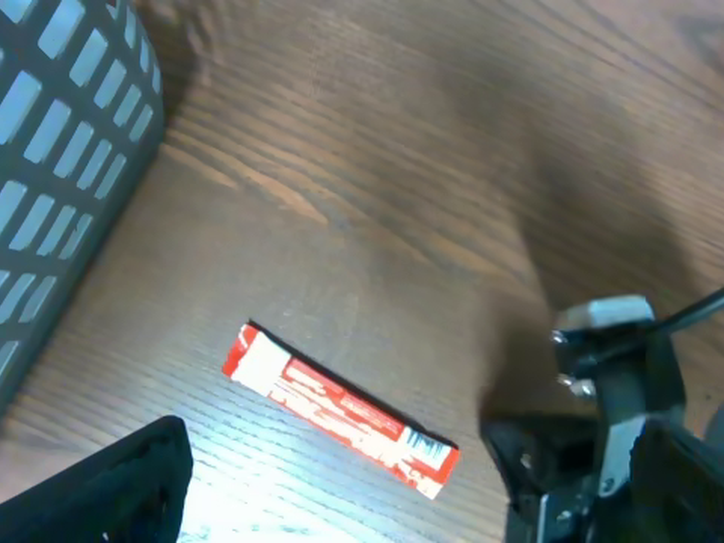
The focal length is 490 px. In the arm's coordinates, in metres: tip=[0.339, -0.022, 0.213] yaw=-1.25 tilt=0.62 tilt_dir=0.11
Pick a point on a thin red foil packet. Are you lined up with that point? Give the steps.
Thin red foil packet: pixel (420, 459)
Where the gripper would land, going straight down: (354, 377)
Gap right in the picture ≈ 0.043 m
Gap up in the picture ≈ -0.051 m
Picture right, in the arm's axes = (cos(yaw), sin(yaw)) = (cos(-1.25), sin(-1.25)) = (0.315, -0.949)
Picture up, in the arm's axes = (-sin(yaw), cos(yaw)) = (0.949, 0.315)
Move = gap right · picture right + gap up · picture up = 0.043 · (0.315, -0.949) + (-0.051) · (0.949, 0.315) = (-0.035, -0.057) m
Goal = tip + move = (0.339, -0.022) + (-0.035, -0.057) = (0.304, -0.079) m
Length of the move = √((-0.035)² + (-0.057)²) = 0.067 m
Lined up (within 0.02 m)? 0.067 ≥ 0.02, so no
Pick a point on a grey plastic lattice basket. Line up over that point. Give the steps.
Grey plastic lattice basket: pixel (44, 104)
Where the gripper would land, going straight down: (354, 377)
Gap right in the picture ≈ -0.132 m
Gap up in the picture ≈ 0.114 m
Picture right, in the arm's axes = (cos(yaw), sin(yaw)) = (cos(-1.25), sin(-1.25)) = (0.315, -0.949)
Picture up, in the arm's axes = (-sin(yaw), cos(yaw)) = (0.949, 0.315)
Move = gap right · picture right + gap up · picture up = -0.132 · (0.315, -0.949) + 0.114 · (0.949, 0.315) = (0.067, 0.161) m
Goal = tip + move = (0.339, -0.022) + (0.067, 0.161) = (0.406, 0.139) m
Length of the move = √(0.067² + 0.161²) = 0.174 m
Lined up to begin with (within 0.02 m)? 0.174 ≥ 0.02, so no
